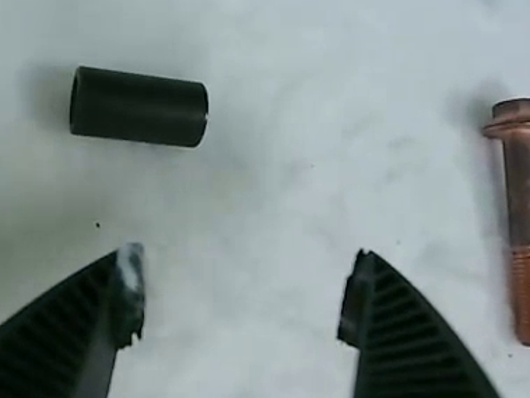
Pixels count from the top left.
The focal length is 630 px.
**Question:** In the real world, how long is the sleeve near (137, 107), in inches? Answer in JSON.
**Answer:** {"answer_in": 1.4}

**Question:** Give me the depth of the sleeve near (137, 107). (in inches) Answer in JSON.
**Answer:** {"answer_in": 6.4}

**Question:** Find the true width of the sleeve near (137, 107). (in inches) Answer in JSON.
**Answer:** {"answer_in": 0.7}

